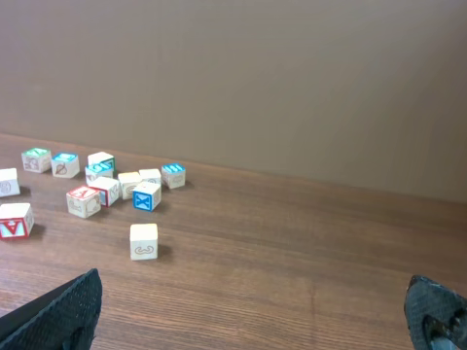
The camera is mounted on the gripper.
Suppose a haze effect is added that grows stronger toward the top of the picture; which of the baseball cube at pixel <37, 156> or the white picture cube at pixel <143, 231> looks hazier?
The baseball cube.

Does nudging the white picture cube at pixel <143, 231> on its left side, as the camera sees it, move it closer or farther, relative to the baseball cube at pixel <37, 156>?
Farther.

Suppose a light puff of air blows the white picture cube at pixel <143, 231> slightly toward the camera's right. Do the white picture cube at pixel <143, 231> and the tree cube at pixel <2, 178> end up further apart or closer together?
Further apart.

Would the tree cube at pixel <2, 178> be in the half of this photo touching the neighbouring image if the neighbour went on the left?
Yes.

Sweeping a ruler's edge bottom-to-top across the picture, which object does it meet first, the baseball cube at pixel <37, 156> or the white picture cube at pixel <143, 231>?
The white picture cube.

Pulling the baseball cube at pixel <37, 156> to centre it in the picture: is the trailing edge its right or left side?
Left.

